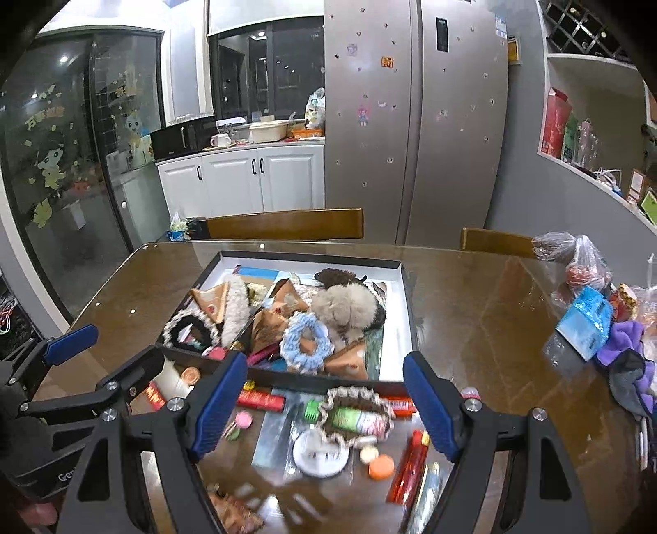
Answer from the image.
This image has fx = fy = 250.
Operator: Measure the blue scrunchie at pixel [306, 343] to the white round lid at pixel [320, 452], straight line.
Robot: 11.6 centimetres
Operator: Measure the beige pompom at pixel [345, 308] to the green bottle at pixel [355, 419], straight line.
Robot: 11.9 centimetres
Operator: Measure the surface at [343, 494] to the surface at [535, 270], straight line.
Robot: 59.6 centimetres
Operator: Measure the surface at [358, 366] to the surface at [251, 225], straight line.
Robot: 48.8 centimetres
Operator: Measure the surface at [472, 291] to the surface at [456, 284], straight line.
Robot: 3.2 centimetres
